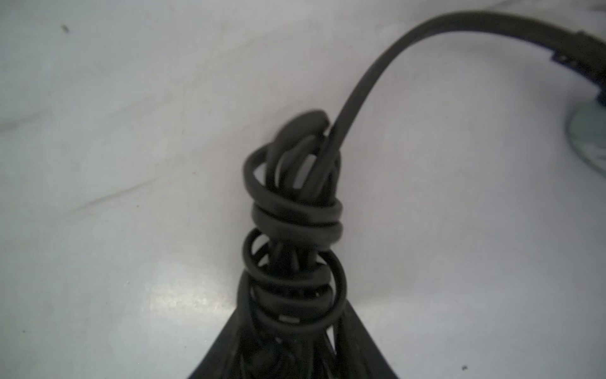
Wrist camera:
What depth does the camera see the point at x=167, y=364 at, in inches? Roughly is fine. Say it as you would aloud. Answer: Four inches
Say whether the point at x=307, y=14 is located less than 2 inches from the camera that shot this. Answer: No
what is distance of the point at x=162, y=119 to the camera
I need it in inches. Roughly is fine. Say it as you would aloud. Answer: Three inches
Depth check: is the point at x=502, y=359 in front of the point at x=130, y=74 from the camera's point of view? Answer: No
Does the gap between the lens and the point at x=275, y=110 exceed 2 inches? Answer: Yes
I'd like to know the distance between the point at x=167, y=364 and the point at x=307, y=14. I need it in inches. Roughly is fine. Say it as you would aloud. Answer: Six inches
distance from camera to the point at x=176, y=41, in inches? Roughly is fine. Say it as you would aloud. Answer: Three inches
